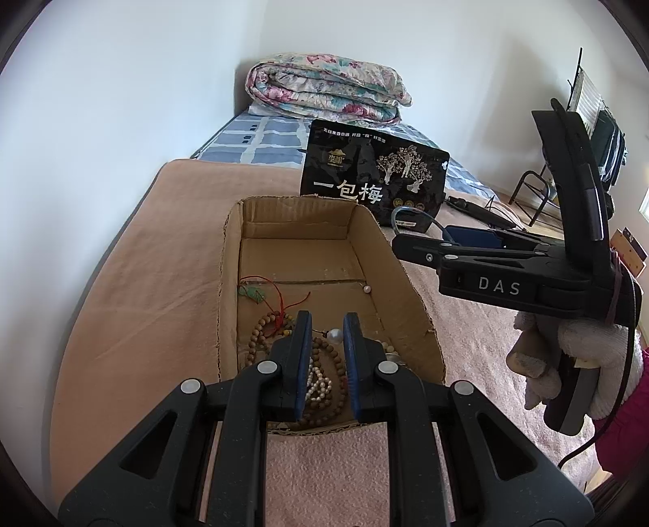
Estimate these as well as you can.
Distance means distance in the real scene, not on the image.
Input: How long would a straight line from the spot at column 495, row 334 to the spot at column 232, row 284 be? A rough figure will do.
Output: Roughly 340 millimeters.
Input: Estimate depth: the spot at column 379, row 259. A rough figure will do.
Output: Roughly 287 millimeters.
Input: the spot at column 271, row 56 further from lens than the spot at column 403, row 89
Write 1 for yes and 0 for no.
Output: 0
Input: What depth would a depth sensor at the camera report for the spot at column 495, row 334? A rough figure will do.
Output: Roughly 276 millimeters.
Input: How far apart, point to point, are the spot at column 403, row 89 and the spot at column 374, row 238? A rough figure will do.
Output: Roughly 968 millimeters.
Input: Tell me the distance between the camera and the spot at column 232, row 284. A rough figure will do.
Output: Roughly 237 millimeters.
